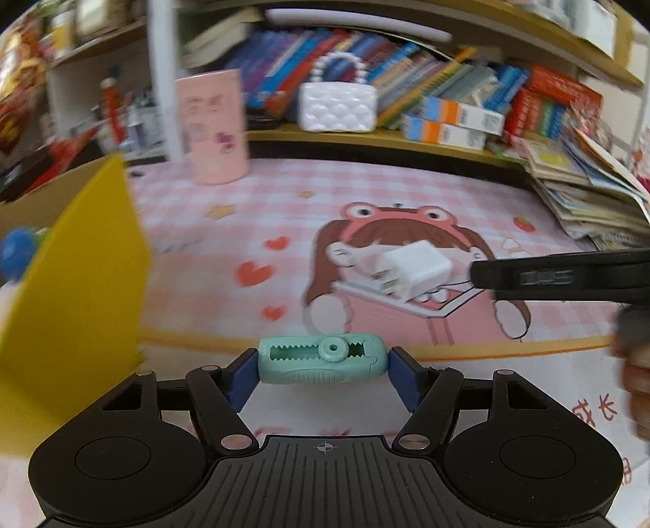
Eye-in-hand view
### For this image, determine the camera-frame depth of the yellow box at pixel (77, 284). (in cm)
around 12.8 cm

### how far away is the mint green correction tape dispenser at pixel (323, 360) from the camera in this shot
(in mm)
around 135 mm

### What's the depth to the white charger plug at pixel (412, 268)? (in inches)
around 9.3 in

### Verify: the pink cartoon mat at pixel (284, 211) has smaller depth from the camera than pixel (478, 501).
no

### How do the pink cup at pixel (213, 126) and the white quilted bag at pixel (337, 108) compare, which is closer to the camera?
the pink cup

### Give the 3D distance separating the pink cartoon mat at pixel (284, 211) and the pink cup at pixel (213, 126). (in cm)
around 15.9 cm

